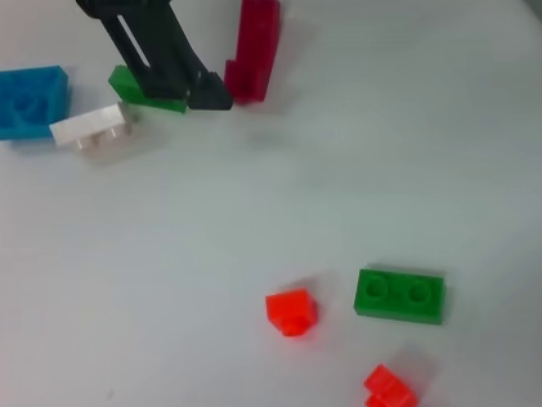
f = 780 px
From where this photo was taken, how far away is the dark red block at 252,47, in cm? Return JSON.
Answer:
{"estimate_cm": 34.0}
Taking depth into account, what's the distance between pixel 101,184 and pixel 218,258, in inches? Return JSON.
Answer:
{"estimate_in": 2.7}
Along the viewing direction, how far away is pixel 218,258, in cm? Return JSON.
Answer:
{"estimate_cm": 31.6}
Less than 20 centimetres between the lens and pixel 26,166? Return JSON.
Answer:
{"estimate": false}
